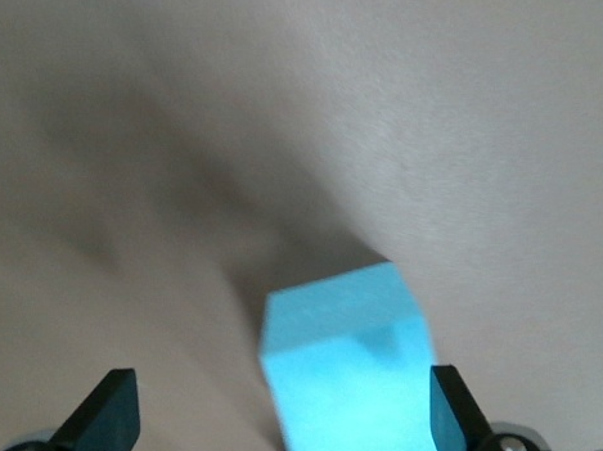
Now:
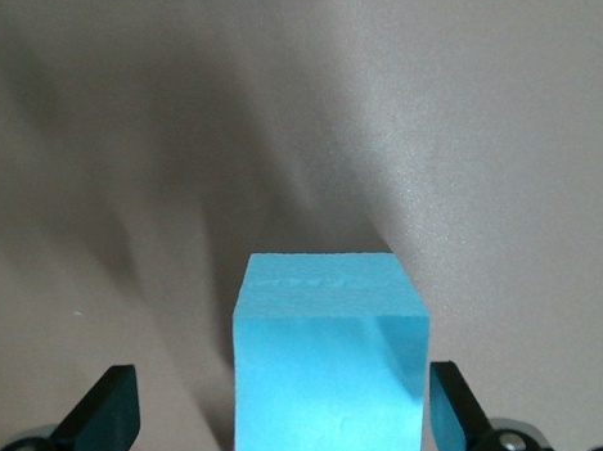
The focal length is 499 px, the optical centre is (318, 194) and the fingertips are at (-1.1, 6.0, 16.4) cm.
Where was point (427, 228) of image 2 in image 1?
[422, 234]
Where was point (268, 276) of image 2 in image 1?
[285, 312]
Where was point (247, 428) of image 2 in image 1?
[295, 444]
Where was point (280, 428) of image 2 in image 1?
[323, 438]
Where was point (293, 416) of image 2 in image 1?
[331, 426]
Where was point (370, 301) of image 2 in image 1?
[373, 313]
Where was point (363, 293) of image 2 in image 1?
[366, 308]
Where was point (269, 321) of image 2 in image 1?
[289, 353]
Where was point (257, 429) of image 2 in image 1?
[304, 443]
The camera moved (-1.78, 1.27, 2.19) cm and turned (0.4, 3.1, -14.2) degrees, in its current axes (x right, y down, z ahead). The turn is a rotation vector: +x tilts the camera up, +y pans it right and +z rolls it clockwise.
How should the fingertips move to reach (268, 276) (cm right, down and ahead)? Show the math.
In image 1: (285, 312)
Lens distortion: small
With the camera's turn undone = (285, 312) rotated by (-0.4, -3.1, 14.2) degrees = (229, 301)
Disparity in x = 229 - 268 = -39 px
Pixels from centre = 229 - 318 = -89 px
Depth = (focal length × move right - pixels from centre × move ahead) / disparity = (499 × (-1.78) - (-89) × 2.19) / (-39) = (-888.22 - (-194.91)) / (-39) = -693.31 / (-39) = 17.8 cm
Right of the camera = (x - centre x) × depth / focal length = (268 - 318) × 17.8 / 499 = -1.8 cm
Down from the camera = (y - centre y) × depth / focal length = (276 - 194) × 17.8 / 499 = 2.9 cm
From the fingertips = (right, down, depth) - fingertips = (-1.8, 2.9, 17.8) - (-1.1, 6.0, 16.4) = (-0.7, -3.1, 1.4) cm
Between the fingers? no
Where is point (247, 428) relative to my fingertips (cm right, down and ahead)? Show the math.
In image 1: (295, 444)
Lens distortion: small
With the camera's turn undone = (295, 444) rotated by (-0.4, -3.1, 14.2) degrees = (206, 433)
Disparity in x = 206 - 247 = -41 px
Pixels from centre = 206 - 318 = -112 px
Depth = (focal length × move right - pixels from centre × move ahead) / disparity = (499 × (-1.78) - (-112) × 2.19) / (-41) = (-888.22 - (-245.28)) / (-41) = -642.94 / (-41) = 15.7 cm
Right of the camera = (x - centre x) × depth / focal length = (247 - 318) × 15.7 / 499 = -2.2 cm
Down from the camera = (y - centre y) × depth / focal length = (428 - 194) × 15.7 / 499 = 7.4 cm
From the fingertips = (right, down, depth) - fingertips = (-2.2, 7.4, 15.7) - (-1.1, 6.0, 16.4) = (-1.1, 1.4, -0.7) cm
Between the fingers? maybe
